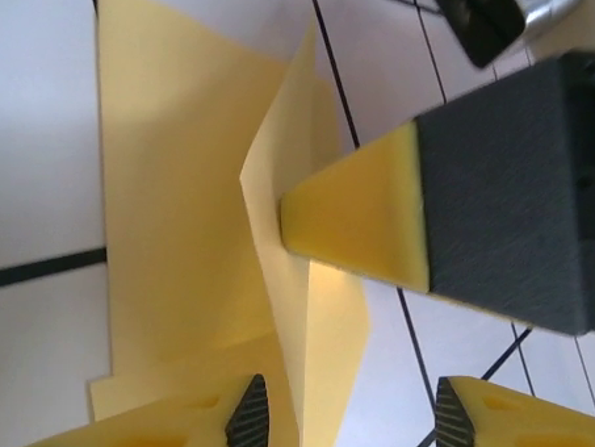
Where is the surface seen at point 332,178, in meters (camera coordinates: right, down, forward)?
(0.008, -0.010, 0.118)

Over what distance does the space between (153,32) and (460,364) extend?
0.610 feet

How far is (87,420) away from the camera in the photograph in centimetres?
11.7

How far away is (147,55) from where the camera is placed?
0.490ft

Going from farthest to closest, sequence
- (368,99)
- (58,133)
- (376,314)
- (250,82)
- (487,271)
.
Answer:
(368,99) → (376,314) → (250,82) → (58,133) → (487,271)

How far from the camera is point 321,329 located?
6.86 inches

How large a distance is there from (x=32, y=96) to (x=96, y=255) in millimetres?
39

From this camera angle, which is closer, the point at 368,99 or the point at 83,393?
the point at 83,393

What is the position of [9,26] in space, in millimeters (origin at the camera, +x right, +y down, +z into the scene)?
(-66, -45, 124)

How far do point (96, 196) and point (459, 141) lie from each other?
8.6 centimetres

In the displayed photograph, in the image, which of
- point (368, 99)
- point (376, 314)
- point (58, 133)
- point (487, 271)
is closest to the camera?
point (487, 271)

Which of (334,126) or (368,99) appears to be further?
(368,99)

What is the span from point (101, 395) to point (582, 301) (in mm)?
106

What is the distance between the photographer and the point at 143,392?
0.417 ft

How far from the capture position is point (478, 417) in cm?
7.2

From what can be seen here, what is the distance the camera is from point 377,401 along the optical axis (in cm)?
18.6

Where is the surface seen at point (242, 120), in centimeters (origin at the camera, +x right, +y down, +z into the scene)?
(-1.8, -3.4, 17.0)

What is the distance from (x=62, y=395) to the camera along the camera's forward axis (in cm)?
11.5

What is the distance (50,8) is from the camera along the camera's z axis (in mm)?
132

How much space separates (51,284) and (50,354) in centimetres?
1.5

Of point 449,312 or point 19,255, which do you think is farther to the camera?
point 449,312

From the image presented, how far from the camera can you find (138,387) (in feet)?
0.415

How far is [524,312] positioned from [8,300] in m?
0.105
